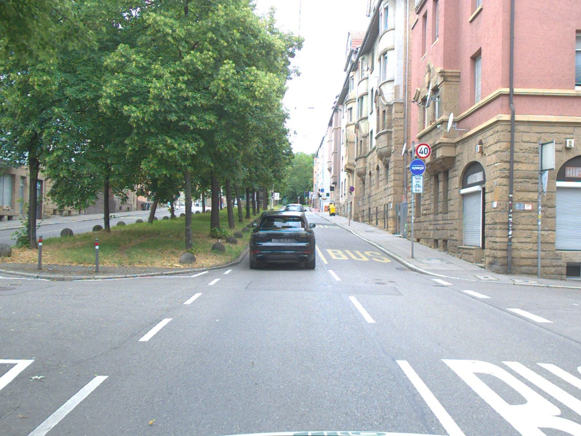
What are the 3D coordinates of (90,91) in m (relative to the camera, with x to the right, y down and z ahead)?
(-6.92, -4.19, 20.54)

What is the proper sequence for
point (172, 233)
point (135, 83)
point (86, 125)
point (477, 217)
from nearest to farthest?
1. point (135, 83)
2. point (86, 125)
3. point (477, 217)
4. point (172, 233)

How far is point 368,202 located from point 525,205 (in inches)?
1216

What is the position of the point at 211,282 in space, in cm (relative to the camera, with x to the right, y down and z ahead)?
(-181, 142, 1357)

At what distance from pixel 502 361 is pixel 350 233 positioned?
31.6m

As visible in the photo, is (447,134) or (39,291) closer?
(39,291)

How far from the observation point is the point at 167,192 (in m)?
24.1

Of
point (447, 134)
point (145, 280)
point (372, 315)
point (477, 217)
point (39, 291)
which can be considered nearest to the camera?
point (372, 315)

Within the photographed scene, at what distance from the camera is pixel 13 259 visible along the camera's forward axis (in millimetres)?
17255

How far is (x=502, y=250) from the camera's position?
18193 mm

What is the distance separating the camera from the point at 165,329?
7839 mm

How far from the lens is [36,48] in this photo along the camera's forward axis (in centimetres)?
464

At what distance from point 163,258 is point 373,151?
3069 cm

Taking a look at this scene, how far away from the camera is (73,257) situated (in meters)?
17.5

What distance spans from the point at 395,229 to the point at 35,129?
24488mm

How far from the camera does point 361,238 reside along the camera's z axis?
33.4m

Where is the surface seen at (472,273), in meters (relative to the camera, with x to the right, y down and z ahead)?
(5.71, 1.65, 18.20)

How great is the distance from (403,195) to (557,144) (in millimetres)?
18734

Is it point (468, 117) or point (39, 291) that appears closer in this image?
point (39, 291)

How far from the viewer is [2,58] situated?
4.85m

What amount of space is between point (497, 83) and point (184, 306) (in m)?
13.6

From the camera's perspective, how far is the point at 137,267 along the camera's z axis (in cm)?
1712

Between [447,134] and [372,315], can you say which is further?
[447,134]
